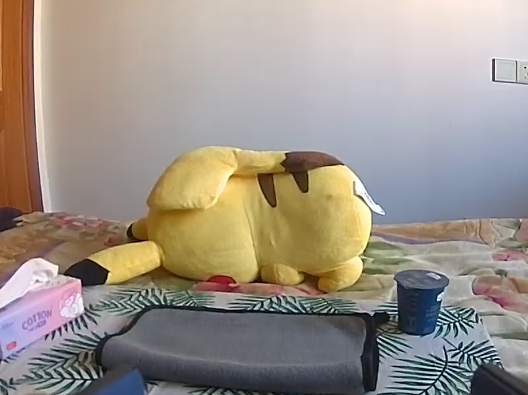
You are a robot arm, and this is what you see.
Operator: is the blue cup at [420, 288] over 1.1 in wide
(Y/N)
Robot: Y
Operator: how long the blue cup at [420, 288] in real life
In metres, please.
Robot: 0.080 m, roughly.
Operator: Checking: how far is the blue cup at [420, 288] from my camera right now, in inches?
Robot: 22.7 in, roughly.
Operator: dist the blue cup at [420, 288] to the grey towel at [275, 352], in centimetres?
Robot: Roughly 18.6 cm in a straight line.
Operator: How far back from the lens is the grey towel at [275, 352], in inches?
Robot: About 20.8 in from the camera.
